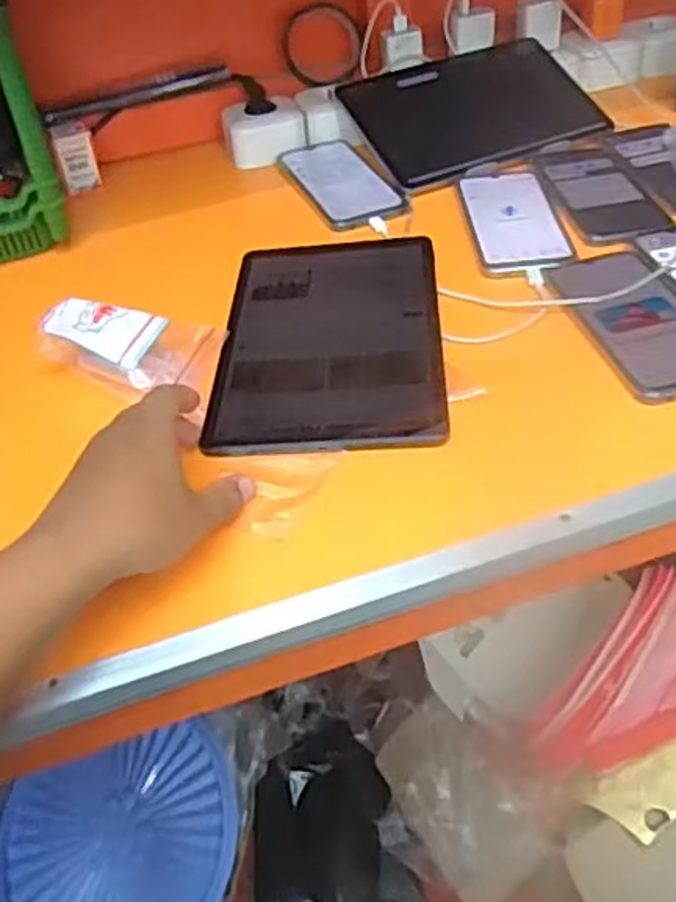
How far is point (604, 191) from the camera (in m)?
0.800
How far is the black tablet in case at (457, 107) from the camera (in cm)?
91.2
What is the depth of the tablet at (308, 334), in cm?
65.9
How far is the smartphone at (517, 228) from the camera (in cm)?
78.0
